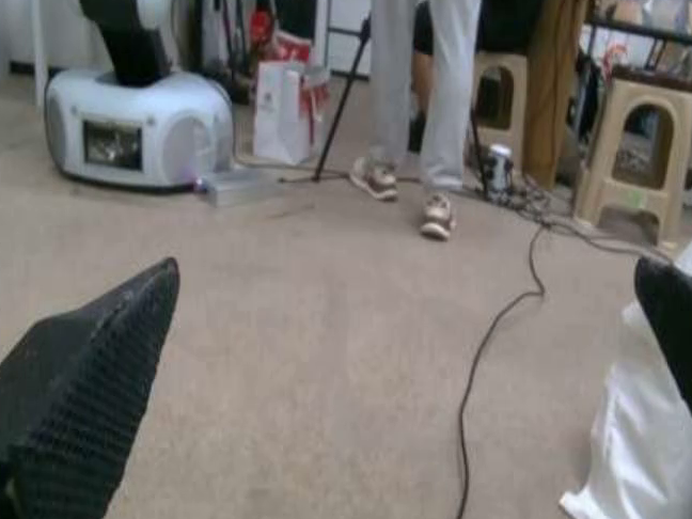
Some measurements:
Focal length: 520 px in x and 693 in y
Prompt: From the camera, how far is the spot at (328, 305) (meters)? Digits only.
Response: 1.20

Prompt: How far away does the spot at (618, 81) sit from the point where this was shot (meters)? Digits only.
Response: 1.88

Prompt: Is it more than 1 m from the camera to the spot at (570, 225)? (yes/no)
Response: Yes.

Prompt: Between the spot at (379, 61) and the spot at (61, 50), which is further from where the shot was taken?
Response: spot at (61, 50)

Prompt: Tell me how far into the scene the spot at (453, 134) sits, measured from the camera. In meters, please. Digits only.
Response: 1.94

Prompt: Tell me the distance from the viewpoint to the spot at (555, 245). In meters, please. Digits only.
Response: 1.75

